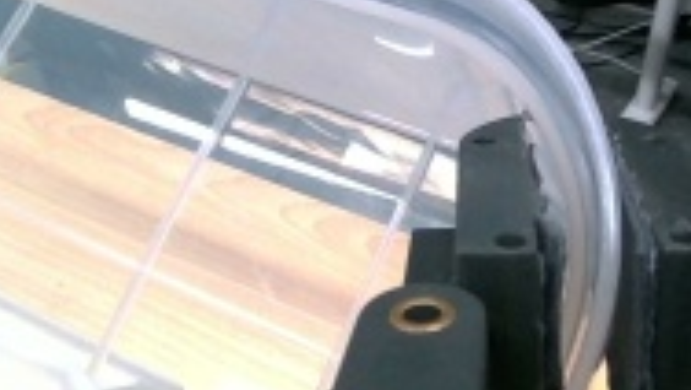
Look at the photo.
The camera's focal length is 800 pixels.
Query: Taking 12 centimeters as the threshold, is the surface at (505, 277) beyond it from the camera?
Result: nope
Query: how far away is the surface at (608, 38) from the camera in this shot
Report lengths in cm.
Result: 176.8 centimeters
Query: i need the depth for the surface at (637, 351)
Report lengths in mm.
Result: 80 millimeters
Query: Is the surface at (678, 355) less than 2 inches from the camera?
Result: nope
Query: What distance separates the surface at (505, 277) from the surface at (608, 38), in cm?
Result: 183.1 centimeters
